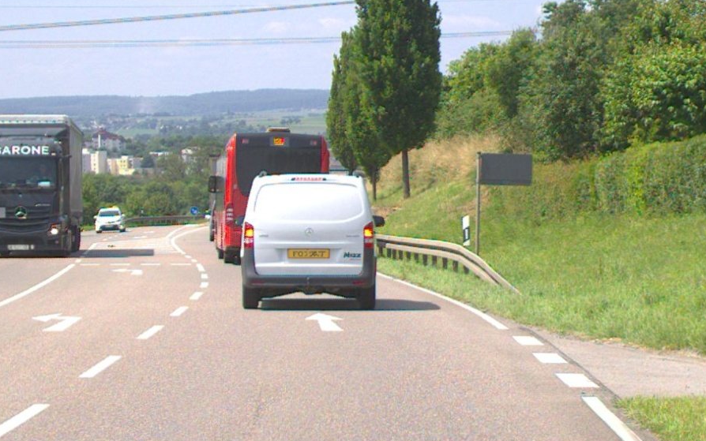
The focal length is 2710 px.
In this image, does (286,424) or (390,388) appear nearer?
(286,424)

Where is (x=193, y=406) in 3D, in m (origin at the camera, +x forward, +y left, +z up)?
(20.07, 1.19, -1.37)

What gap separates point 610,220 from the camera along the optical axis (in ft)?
196

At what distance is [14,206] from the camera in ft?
251

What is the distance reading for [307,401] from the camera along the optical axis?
20.8 metres

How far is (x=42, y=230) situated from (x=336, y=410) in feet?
188

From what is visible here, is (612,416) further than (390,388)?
No

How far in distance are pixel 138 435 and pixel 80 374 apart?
255 inches

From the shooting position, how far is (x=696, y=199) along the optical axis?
52.1 m

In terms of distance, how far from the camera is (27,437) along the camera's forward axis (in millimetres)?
17477

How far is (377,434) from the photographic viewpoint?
17.9 meters

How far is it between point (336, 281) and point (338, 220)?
817 mm

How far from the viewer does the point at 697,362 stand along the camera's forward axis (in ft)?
89.5

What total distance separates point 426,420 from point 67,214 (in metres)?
58.3

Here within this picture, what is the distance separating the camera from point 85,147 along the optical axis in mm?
77724

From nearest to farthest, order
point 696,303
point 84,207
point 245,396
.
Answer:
point 245,396 < point 696,303 < point 84,207

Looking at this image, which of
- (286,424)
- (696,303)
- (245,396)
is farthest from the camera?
(696,303)

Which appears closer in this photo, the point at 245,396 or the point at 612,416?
the point at 612,416

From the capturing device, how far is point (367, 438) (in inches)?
690

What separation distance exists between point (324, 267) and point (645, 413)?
17031mm

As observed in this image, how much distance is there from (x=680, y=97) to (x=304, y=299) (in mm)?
20957

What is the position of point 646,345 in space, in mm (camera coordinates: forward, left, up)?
(29714, -3227, -1363)

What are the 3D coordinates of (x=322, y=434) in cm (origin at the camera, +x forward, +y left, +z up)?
(1780, 20, -140)
